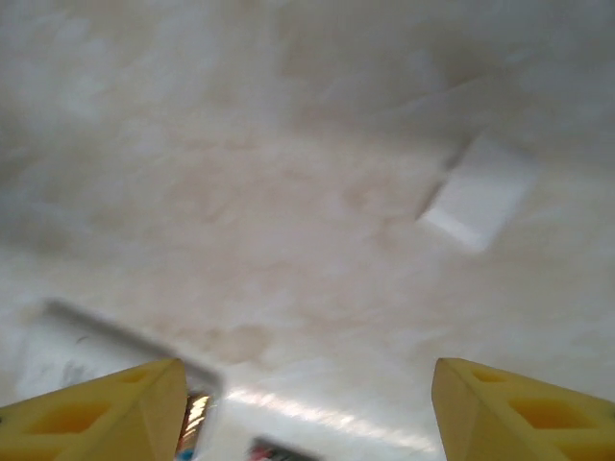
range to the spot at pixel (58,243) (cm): 24
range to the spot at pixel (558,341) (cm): 19
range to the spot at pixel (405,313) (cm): 21
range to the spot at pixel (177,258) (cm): 23
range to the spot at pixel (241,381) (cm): 23
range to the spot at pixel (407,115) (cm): 20
